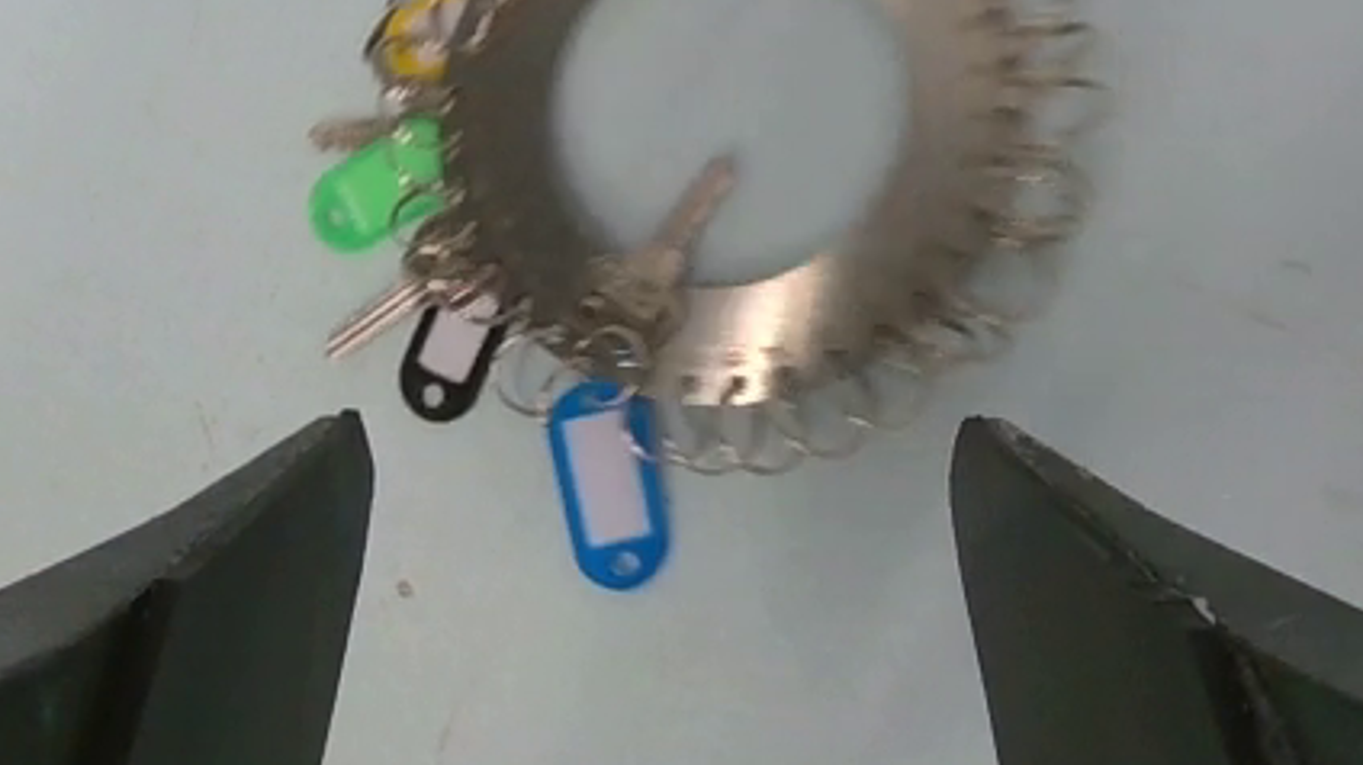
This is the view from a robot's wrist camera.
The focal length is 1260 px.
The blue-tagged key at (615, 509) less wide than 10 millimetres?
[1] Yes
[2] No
2
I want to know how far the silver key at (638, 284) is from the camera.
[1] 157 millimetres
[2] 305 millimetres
2
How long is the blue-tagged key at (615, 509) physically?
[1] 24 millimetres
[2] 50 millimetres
2
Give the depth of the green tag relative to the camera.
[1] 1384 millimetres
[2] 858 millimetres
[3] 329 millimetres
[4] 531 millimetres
3
